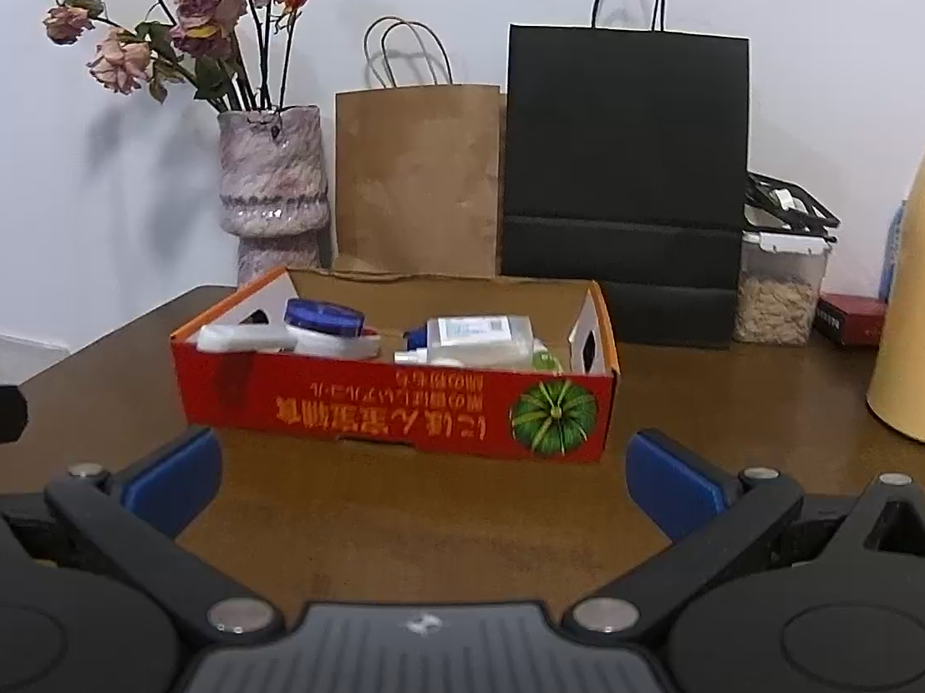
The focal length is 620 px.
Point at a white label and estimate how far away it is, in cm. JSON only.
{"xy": [454, 330], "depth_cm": 48.5}
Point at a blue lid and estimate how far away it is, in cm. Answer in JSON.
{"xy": [329, 318], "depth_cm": 48.8}
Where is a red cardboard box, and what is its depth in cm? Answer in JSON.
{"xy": [435, 408], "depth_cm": 41.5}
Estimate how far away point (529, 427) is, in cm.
40.7
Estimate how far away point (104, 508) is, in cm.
7.4
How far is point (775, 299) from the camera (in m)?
0.594
